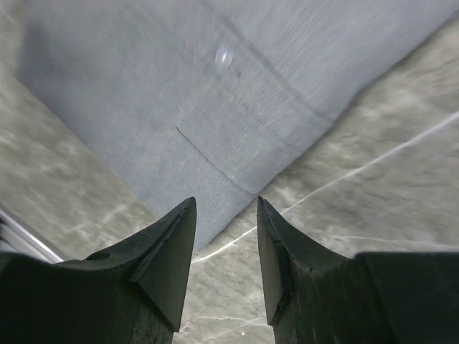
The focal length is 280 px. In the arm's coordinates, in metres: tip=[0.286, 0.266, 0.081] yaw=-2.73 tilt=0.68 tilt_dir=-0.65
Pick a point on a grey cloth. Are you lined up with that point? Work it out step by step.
Grey cloth: at (185, 127)
Spot straight below the gripper: (252, 179)
Gap right in the picture ≈ -0.045 m
Gap up in the picture ≈ 0.034 m
Picture right, in the arm's axes = (cos(yaw), sin(yaw)) = (cos(-2.73), sin(-2.73)) = (-0.916, -0.400)
Picture up, in the arm's axes = (-sin(yaw), cos(yaw)) = (0.400, -0.916)
Move = gap right * picture right + gap up * picture up = -0.045 * (-0.916, -0.400) + 0.034 * (0.400, -0.916) = (0.055, -0.013) m
New position = tip + move = (0.286, 0.266) + (0.055, -0.013) = (0.341, 0.253) m
Distance to move = sqrt(0.055^2 + (-0.013)^2) = 0.057 m
Lined up (within 0.02 m)? 0.057 >= 0.02, so no
